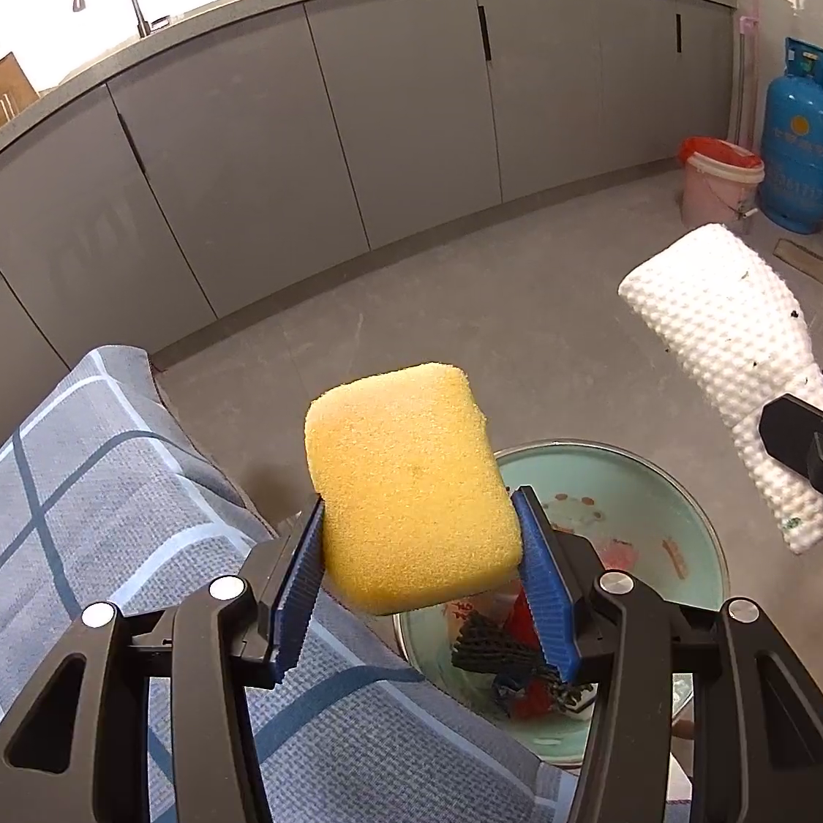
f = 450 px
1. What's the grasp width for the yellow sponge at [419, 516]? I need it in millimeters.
45
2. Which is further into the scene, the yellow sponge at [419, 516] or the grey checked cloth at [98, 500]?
grey checked cloth
